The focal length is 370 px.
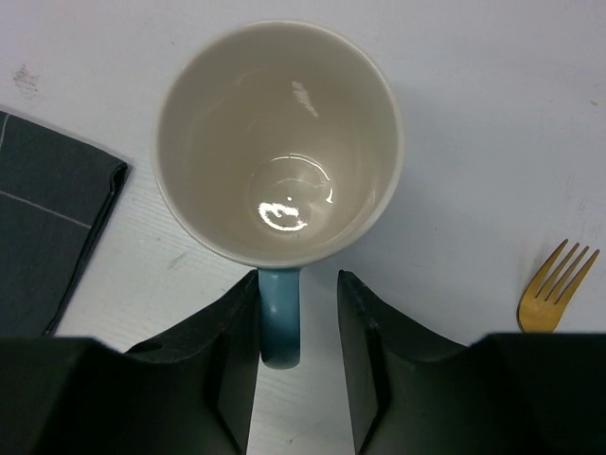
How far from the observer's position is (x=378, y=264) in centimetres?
21.2

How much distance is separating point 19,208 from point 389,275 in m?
0.219

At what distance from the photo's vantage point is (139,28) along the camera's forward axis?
9.21 inches

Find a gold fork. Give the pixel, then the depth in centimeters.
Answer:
(554, 284), 20.8 centimeters

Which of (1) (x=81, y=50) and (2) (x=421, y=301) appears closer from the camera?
(2) (x=421, y=301)

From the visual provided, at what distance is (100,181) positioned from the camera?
0.216m

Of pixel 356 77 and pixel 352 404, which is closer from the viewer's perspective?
pixel 352 404

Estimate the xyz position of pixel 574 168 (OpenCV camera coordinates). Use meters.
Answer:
(0.162, -0.034, 0.217)

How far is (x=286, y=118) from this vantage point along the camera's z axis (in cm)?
16.1

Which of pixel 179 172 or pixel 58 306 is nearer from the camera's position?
pixel 179 172

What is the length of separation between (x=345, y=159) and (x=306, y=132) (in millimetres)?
21

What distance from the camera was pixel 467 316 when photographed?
208mm

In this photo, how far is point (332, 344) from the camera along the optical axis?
0.207 m

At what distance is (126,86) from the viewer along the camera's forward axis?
0.751 ft

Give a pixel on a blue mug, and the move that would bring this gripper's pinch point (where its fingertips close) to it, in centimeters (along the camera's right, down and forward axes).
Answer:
[279,143], offset (-0.9, -5.9, 2.5)

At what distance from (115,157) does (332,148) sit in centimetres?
13.1

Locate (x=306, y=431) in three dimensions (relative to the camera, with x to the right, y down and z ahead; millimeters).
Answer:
(4, 112, 201)

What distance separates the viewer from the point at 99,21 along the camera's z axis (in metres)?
0.235

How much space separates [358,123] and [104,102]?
0.555ft
